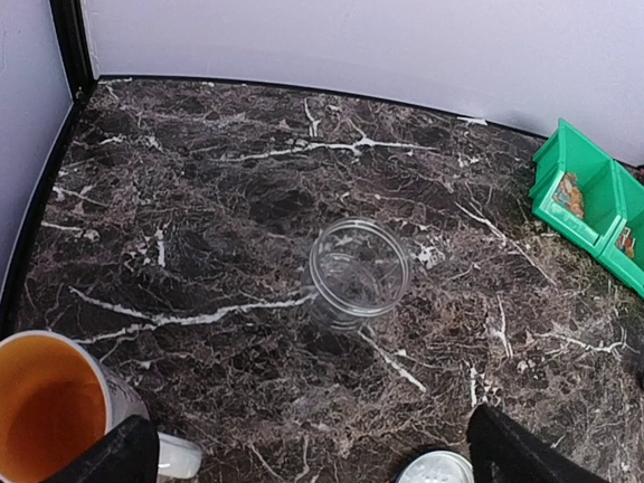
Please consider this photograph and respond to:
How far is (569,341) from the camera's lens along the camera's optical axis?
386 millimetres

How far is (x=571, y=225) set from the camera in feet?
1.435

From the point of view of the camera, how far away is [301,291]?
0.342 metres

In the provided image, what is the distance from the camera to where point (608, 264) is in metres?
0.436

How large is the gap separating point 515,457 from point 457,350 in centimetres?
29.4

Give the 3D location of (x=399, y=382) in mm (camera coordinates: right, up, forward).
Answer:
(69, -125, 319)

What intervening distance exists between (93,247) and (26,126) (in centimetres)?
18.2

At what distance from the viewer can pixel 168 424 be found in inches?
10.11

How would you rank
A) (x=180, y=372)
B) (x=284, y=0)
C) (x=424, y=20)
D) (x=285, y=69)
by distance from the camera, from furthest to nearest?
1. (x=285, y=69)
2. (x=424, y=20)
3. (x=284, y=0)
4. (x=180, y=372)

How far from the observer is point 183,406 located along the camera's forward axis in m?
0.267

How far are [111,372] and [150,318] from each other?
0.339 ft

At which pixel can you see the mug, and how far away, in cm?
(36,407), 19.9 cm

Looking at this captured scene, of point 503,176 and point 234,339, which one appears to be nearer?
point 234,339

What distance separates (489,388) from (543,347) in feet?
0.320

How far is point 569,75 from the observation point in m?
0.506

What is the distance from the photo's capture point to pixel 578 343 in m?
0.388

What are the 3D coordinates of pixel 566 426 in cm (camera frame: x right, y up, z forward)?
(26.9, -20.2, 32.9)

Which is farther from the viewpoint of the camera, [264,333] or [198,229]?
[198,229]
